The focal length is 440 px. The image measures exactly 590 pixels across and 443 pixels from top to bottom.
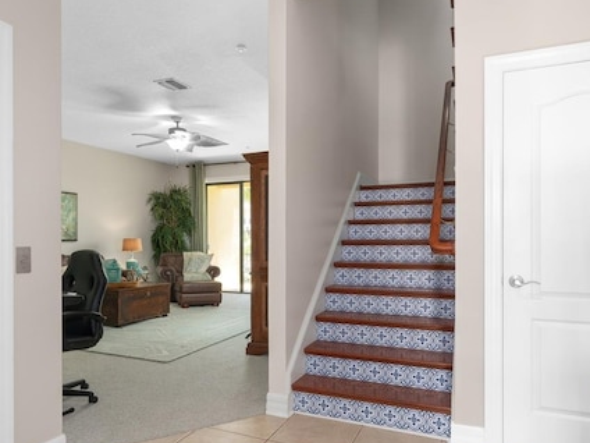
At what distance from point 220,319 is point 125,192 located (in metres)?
3.75

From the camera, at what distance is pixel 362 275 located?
12.2ft

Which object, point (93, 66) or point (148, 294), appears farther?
point (148, 294)

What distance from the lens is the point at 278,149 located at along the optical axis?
2993 mm

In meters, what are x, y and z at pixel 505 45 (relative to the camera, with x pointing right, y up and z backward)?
(1.12, 0.94, -2.49)

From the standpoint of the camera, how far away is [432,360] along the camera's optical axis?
2827 mm

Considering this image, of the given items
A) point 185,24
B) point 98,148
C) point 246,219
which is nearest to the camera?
point 185,24

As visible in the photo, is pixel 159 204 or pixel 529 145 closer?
pixel 529 145

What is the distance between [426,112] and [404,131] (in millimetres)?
333

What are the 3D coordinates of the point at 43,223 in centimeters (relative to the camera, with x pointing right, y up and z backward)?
(-131, -1, -220)

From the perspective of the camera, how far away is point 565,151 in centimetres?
239

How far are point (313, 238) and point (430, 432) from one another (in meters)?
1.56

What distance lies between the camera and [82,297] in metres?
3.35

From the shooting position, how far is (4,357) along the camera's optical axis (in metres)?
1.96

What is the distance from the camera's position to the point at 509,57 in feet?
8.15

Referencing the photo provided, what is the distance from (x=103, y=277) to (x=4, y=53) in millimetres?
1830

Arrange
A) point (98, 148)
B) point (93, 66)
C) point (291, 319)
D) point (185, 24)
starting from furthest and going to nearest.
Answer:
point (98, 148) > point (93, 66) > point (185, 24) > point (291, 319)

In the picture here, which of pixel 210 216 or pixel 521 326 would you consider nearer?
pixel 521 326

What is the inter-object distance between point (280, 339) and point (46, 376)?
1.41m

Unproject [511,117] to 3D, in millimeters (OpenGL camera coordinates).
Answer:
(1160, 553, -2487)

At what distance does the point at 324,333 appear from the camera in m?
3.37

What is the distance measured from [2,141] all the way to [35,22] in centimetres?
67

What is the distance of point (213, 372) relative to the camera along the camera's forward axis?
3779mm
